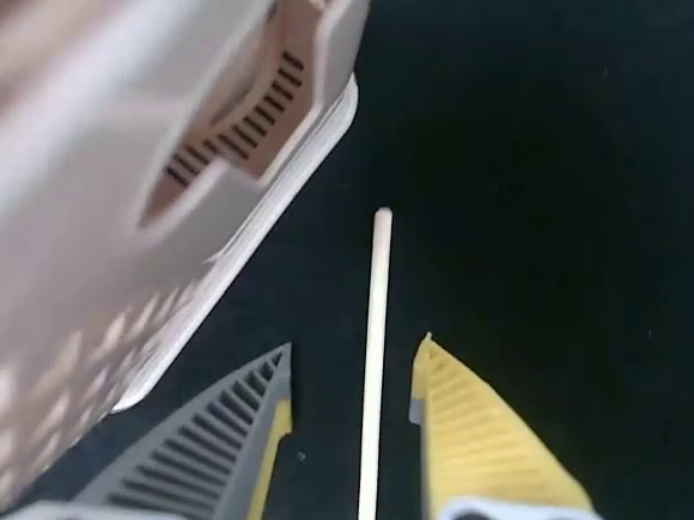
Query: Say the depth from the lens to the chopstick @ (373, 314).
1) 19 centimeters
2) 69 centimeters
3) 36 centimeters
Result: 1
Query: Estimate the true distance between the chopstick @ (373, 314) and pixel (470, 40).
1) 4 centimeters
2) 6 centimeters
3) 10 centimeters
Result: 3
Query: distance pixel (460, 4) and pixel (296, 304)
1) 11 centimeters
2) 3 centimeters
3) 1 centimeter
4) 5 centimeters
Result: 1
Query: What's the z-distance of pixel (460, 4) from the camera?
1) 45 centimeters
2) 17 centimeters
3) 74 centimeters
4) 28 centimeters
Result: 2
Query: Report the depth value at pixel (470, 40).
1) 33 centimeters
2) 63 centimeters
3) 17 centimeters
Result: 3
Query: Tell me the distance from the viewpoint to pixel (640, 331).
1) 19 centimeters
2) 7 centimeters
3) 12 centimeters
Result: 1
